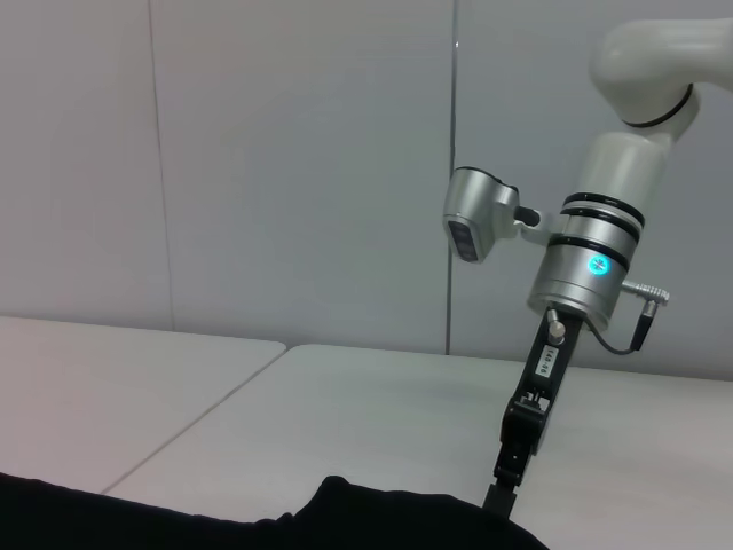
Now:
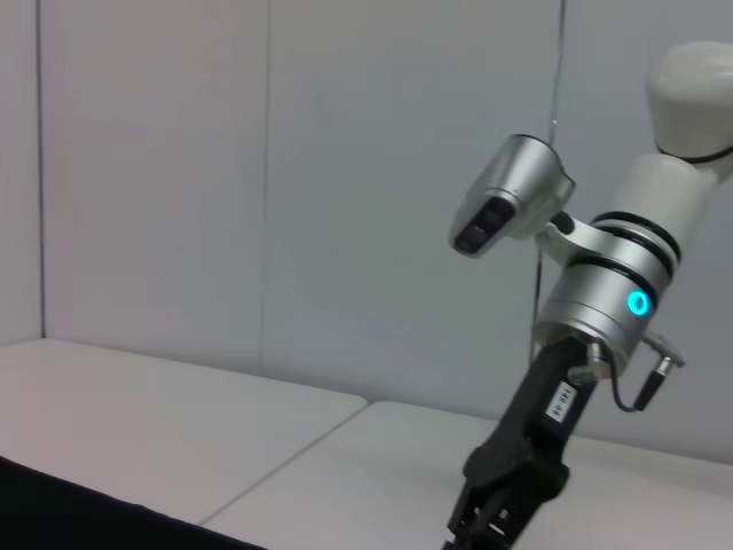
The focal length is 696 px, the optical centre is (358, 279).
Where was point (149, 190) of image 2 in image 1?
[29, 140]
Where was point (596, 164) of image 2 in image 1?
[500, 81]
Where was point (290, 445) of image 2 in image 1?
[203, 399]
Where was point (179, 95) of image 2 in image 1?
[50, 31]
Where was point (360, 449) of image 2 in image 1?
[278, 396]
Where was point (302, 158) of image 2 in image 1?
[194, 93]
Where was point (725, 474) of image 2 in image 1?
[641, 385]
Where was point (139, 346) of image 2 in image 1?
[38, 310]
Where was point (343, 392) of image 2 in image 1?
[261, 339]
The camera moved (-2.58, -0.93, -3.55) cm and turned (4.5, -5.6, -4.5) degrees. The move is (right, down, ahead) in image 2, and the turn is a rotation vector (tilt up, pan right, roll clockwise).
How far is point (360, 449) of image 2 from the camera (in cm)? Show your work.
Match in image 1: (278, 396)
Lens distortion: small
With the camera's turn undone = (278, 396) rotated by (-4.5, 5.6, 4.5) degrees = (334, 448)
Disparity in x = 334 - 360 = -26 px
Pixels from centre = 334 - 358 = -24 px
Depth = (focal length · move right - pixels from centre · move ahead) / disparity = (696 · (-2.58) - (-24) · (-3.55)) / (-26) = (-1795.68 - 85.2) / (-26) = -1880.88 / (-26) = 72.3 cm
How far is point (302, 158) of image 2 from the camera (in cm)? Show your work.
Match in image 1: (194, 93)
Lens distortion: small
With the camera's turn undone = (194, 93) rotated by (-4.5, 5.6, 4.5) degrees = (279, 144)
Disparity in x = 279 - 302 = -23 px
Pixels from centre = 279 - 358 = -79 px
Depth = (focal length · move right - pixels from centre · move ahead) / disparity = (696 · (-2.58) - (-79) · (-3.55)) / (-23) = (-1795.68 - 280.45) / (-23) = -2076.13 / (-23) = 90.3 cm
